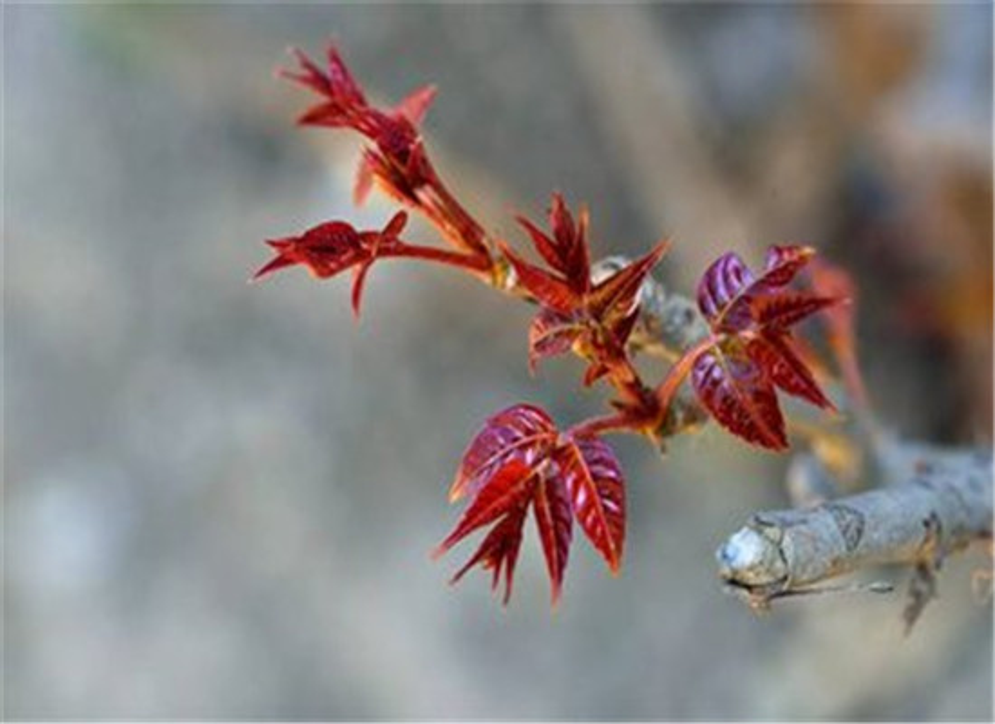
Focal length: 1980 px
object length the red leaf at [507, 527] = 2.0 cm
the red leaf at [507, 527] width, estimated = 0.8 cm
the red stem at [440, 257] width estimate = 0.2 cm
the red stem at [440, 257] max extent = 1.7 cm
